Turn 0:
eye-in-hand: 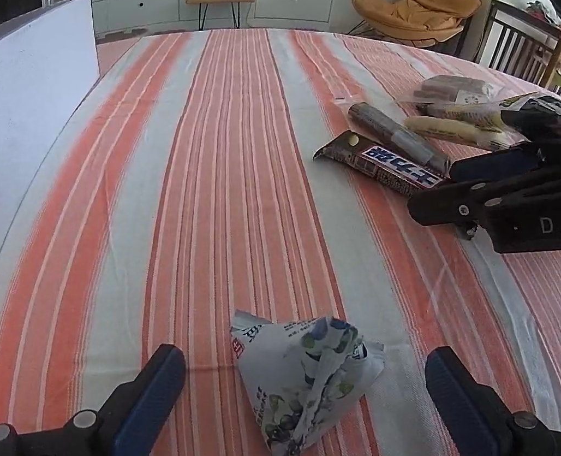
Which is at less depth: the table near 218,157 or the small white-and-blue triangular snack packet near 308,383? small white-and-blue triangular snack packet
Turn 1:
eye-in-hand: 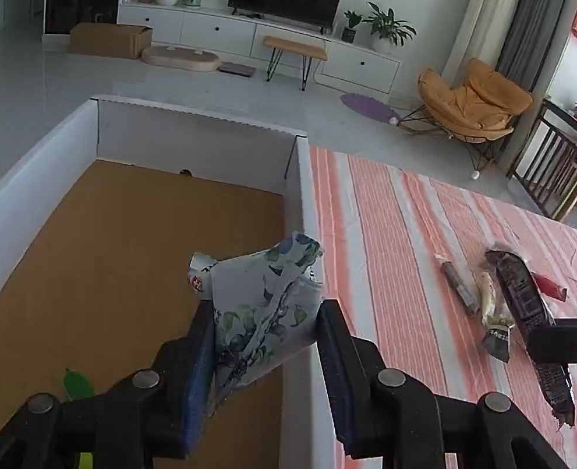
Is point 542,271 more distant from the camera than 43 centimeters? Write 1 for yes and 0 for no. 1
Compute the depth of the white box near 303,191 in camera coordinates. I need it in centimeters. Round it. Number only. 37
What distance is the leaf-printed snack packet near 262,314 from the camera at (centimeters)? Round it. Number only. 10
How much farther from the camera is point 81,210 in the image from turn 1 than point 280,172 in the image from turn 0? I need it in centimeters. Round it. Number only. 20
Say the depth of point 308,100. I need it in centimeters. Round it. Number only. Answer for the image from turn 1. 240
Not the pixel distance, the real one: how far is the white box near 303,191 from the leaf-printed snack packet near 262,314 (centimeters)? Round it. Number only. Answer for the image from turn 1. 28
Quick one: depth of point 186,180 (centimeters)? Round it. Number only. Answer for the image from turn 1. 49
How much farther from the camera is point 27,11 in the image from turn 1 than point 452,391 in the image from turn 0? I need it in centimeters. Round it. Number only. 267
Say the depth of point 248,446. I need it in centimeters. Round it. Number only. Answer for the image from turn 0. 10
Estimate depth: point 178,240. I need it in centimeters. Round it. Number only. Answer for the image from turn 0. 16
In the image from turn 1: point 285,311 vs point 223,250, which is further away point 223,250
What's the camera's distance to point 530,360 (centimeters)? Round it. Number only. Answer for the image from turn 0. 12
